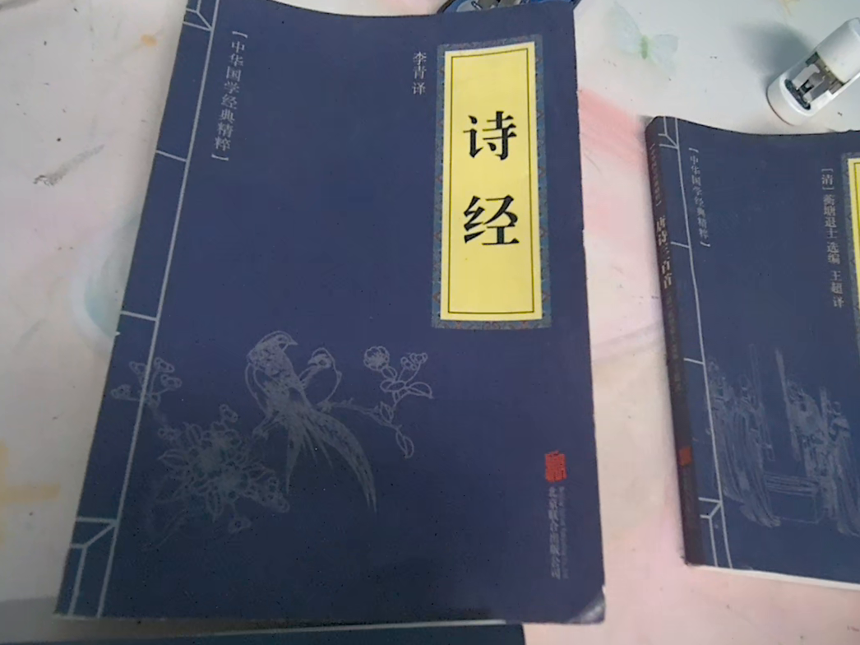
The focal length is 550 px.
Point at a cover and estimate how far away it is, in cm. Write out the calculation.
Pixel: (345, 443)
Edge pixels: (124, 299), (586, 309)
Apparent span = sqrt((586 - 124)^2 + (309 - 299)^2) = 462 px
Physical span: about 12.6 cm
Distance = focal length * physical span / apparent span = 550 * 12.6 / 462 = 15.0 cm
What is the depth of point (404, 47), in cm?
18.6
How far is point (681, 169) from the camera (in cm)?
23.6
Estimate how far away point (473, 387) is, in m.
0.158
